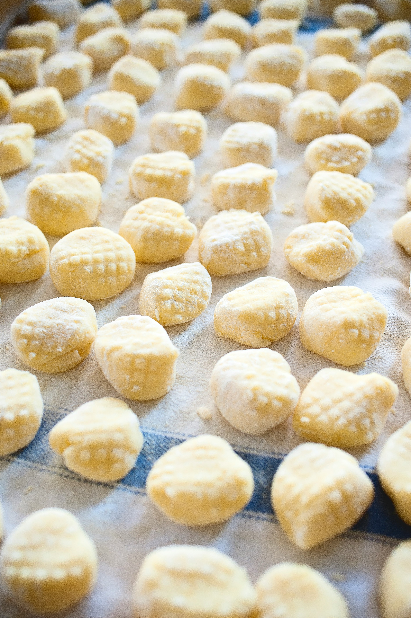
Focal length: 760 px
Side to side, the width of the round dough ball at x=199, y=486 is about 27mm.
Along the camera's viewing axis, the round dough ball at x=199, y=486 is 189mm out.
